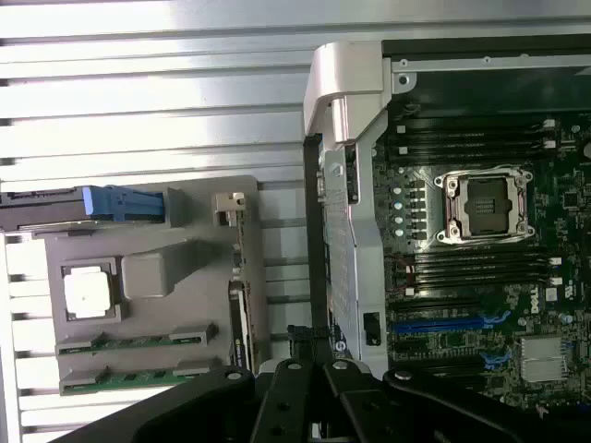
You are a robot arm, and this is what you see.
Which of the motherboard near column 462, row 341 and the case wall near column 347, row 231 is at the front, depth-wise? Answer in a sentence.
In this photo, of the motherboard near column 462, row 341 and the case wall near column 347, row 231, the one closer to the camera is the case wall.
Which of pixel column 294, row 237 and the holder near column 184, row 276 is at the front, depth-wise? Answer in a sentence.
In this photo, of pixel column 294, row 237 and the holder near column 184, row 276, the one closer to the camera is the holder near column 184, row 276.
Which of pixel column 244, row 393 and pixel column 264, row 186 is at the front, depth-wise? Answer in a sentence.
In this photo, of pixel column 244, row 393 and pixel column 264, row 186, the one closer to the camera is pixel column 244, row 393.
